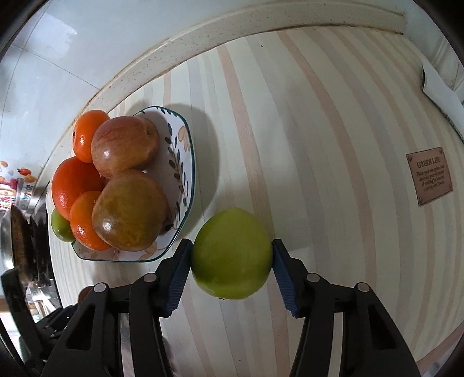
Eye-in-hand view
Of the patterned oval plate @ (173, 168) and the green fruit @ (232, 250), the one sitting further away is the patterned oval plate.
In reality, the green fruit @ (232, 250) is 4.8 cm wide.
